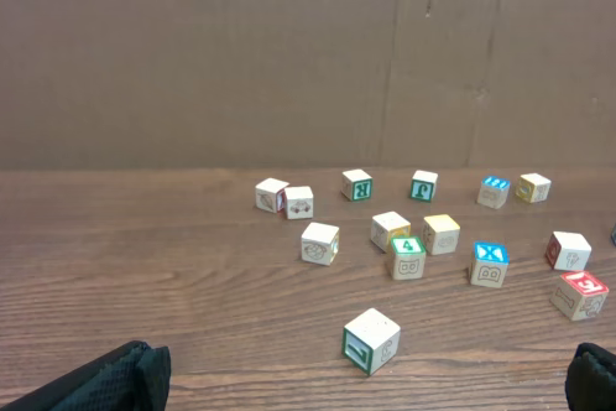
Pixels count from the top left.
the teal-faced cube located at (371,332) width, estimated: 39 millimetres
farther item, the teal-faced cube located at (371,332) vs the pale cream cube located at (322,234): the pale cream cube
